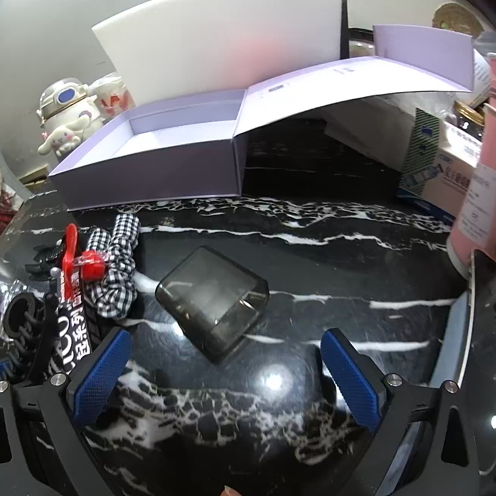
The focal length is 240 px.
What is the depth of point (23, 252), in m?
0.219
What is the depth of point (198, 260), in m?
0.125
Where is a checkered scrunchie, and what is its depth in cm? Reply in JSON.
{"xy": [120, 267], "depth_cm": 14.6}
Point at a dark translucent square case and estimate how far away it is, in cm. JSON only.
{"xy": [211, 301], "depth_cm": 10.7}
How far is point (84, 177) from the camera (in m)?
0.205
